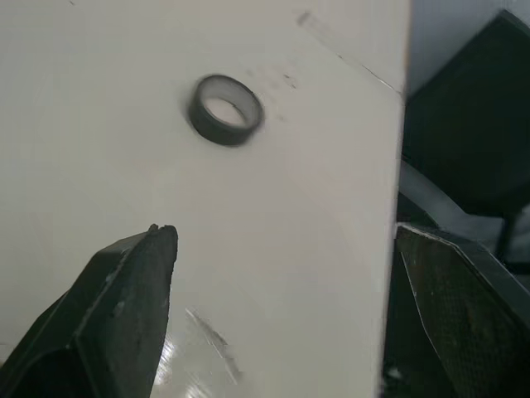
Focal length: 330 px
### I'd like to know the width of the tape roll. Reply in plain English.
Width-wise, the tape roll comes in at 4.8 centimetres.

